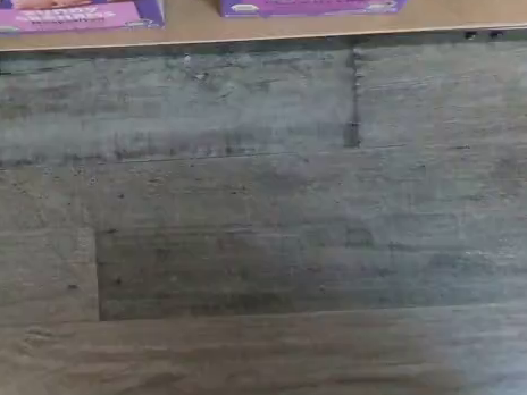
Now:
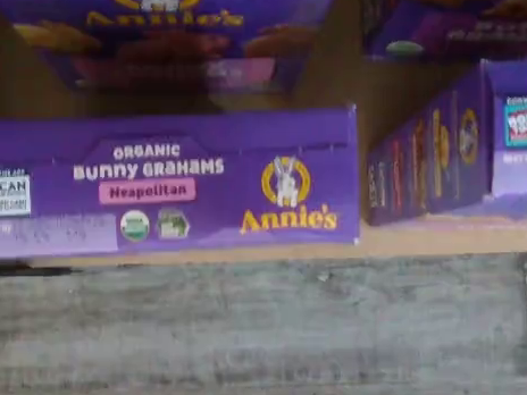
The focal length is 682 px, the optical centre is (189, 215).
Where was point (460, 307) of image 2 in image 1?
[304, 96]
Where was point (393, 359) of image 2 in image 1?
[252, 137]
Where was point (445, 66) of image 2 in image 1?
out of view
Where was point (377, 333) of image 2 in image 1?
[240, 117]
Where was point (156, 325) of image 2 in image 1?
[69, 115]
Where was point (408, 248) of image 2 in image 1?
[250, 33]
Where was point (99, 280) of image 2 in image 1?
[24, 81]
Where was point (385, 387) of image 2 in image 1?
[245, 159]
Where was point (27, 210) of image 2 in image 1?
out of view
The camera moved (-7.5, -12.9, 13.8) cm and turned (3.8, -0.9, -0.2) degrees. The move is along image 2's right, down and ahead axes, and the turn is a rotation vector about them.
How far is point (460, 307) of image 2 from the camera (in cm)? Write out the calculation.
In image 1: (304, 96)
Lens distortion: small
Corrected for the turn = (304, 96) rotated by (-3.8, 0.9, 0.2) degrees = (314, 142)
Parallax in y = 142 − 307 = -165 px
Pixels from centre = 142 − 215 = -73 px
Depth = (focal length × move down − pixels from centre × move ahead) ÷ parallax = (682 × (-12.9) − (-73) × 13.8) ÷ (-165) = (-8797.8 − (-1007.4)) ÷ (-165) = -7790.4 ÷ (-165) = 47.2 cm
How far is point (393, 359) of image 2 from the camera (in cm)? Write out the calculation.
In image 1: (252, 137)
Lens distortion: small
Corrected for the turn = (252, 137) rotated by (-3.8, 0.9, 0.2) degrees = (263, 183)
Parallax in y = 183 − 359 = -176 px
Pixels from centre = 183 − 215 = -32 px
Depth = (focal length × move down − pixels from centre × move ahead) ÷ parallax = (682 × (-12.9) − (-32) × 13.8) ÷ (-176) = (-8797.8 − (-441.6)) ÷ (-176) = -8356.2 ÷ (-176) = 47.5 cm
